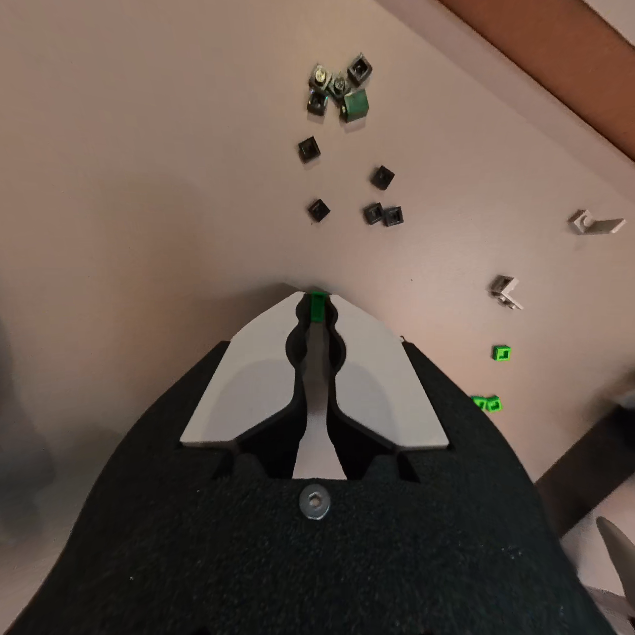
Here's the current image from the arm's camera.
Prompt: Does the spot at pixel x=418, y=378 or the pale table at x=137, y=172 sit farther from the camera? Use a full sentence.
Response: Between the spot at pixel x=418, y=378 and the pale table at x=137, y=172, the one lying at greater depth is the pale table at x=137, y=172.

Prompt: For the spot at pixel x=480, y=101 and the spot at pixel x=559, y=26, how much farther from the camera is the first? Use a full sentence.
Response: Taking the spot at pixel x=559, y=26 as the reference, the spot at pixel x=480, y=101 is farther away by 24 millimeters.

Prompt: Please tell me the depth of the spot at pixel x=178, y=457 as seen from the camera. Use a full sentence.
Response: From where the picture was taken, the spot at pixel x=178, y=457 is about 60 millimeters away.

